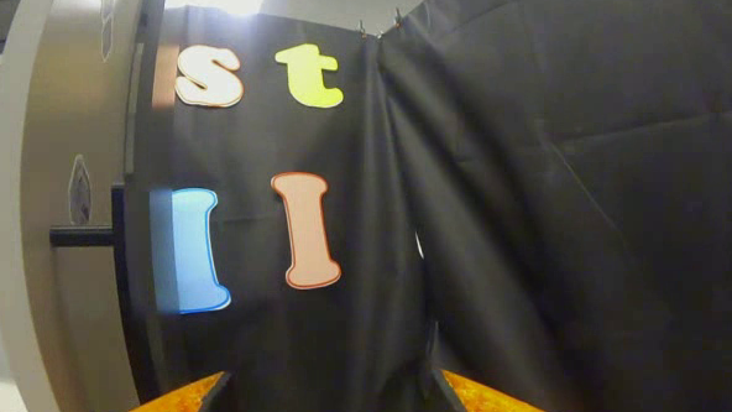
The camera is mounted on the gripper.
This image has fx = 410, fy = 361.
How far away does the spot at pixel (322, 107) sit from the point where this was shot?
Around 108.4 cm.

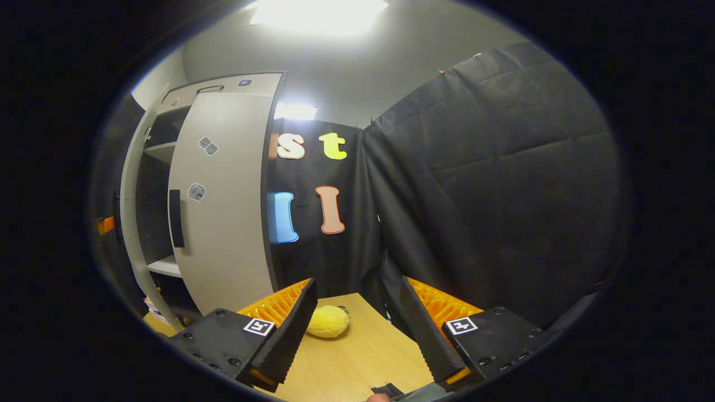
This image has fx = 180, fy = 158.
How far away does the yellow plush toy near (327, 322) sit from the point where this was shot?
Around 47.9 cm.

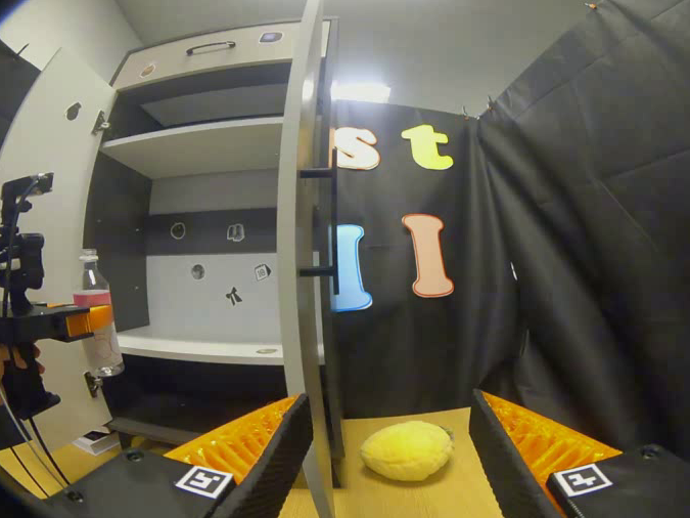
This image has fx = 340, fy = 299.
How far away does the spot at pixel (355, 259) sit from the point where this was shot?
Around 97.4 cm.

